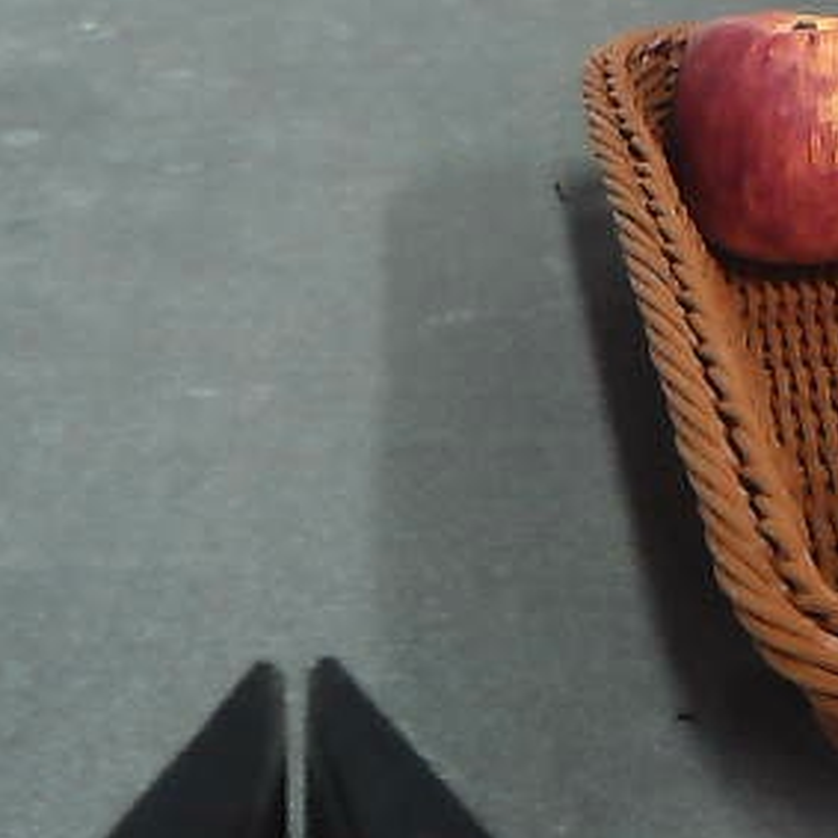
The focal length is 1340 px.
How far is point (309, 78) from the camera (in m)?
0.58
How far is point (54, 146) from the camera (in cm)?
53.2
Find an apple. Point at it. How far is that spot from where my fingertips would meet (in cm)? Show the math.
Where the fingertips would meet: pixel (308, 701), depth ≈ 12.3 cm
Apple: pixel (798, 125), depth ≈ 35.8 cm
Forward = object depth − fingertip depth = 35.8 − 12.3 = 23.5 cm
Right of the fingertips ≈ 13.2 cm
Down from the fingertips ≈ -9.7 cm
Straight-line distance = √(forward² + right² + down²) = √(23.5² + 13.2² + (-9.7)²) = 28.6 cm
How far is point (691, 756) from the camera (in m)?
0.26
